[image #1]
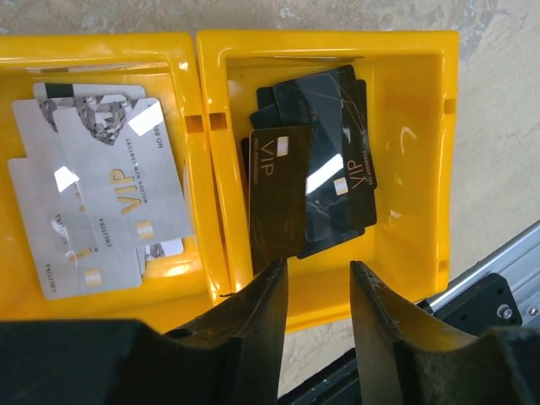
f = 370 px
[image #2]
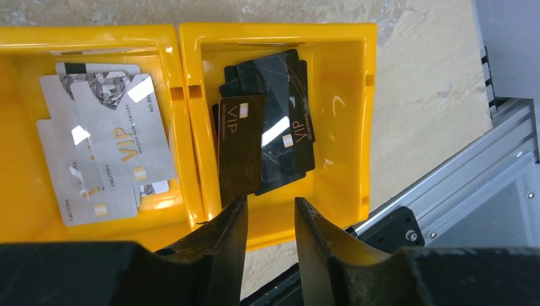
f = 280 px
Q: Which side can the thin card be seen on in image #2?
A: left
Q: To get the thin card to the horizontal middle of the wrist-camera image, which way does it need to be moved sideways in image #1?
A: right
